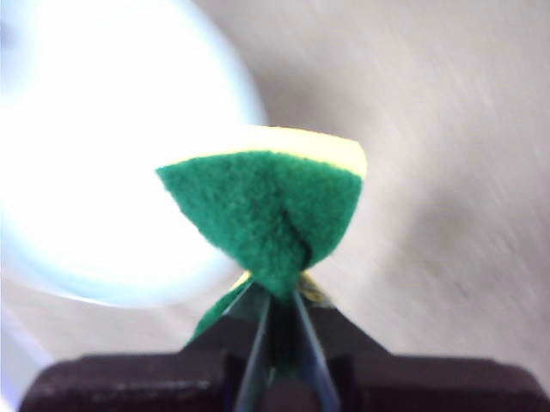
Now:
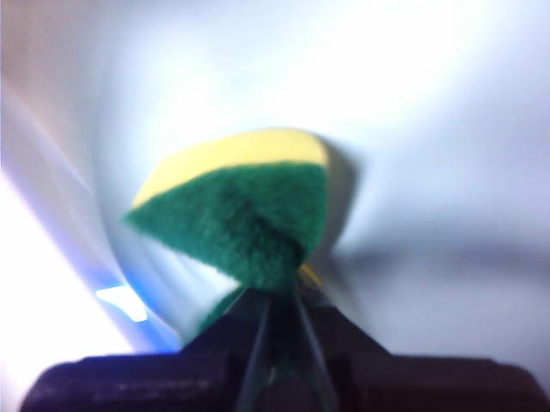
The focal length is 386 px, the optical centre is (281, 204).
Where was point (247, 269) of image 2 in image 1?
moved
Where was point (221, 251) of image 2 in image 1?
moved
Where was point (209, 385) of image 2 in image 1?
on the gripper
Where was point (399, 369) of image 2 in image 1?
on the gripper
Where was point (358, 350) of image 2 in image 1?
on the gripper
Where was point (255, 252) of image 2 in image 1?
moved
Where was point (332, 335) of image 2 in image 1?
on the gripper
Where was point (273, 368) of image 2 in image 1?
on the gripper
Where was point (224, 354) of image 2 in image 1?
on the gripper
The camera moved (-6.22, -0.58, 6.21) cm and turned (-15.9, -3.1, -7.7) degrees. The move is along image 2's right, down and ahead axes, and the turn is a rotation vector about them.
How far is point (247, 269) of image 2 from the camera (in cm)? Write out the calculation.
In image 1: it moved, so can't triangulate
Depth by eye ≈ 12.4 cm
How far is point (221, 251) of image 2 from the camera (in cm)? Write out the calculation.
In image 1: it moved, so can't triangulate
Depth by eye ≈ 13.5 cm
